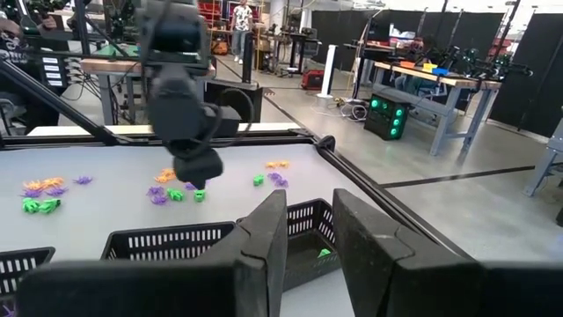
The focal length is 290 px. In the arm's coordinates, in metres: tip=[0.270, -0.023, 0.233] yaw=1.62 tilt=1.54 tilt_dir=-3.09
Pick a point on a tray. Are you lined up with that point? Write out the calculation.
Tray: pixel (310, 214)
Where the gripper would land, going straight down: below the image
Offset right in the image ≈ 0.054 m
Offset up in the image ≈ 0.306 m
Image right, in the arm's axes = (cos(yaw), sin(yaw)) = (cos(1.62), sin(1.62)) = (-0.049, 0.999)
Image up, in the arm's axes = (-sin(yaw), cos(yaw)) = (-0.999, -0.049)
Move = offset right × image right + offset up × image up = 0.054 × (-0.049, 0.999) + 0.306 × (-0.999, -0.049) = (-0.308, 0.039) m
Target = tip + move = (0.270, -0.023) + (-0.308, 0.039) = (-0.038, 0.016) m
Distance to move = √((-0.308)² + 0.039²) = 0.310 m
Lined up (within 0.02 m)? 0.310 ≥ 0.02, so no
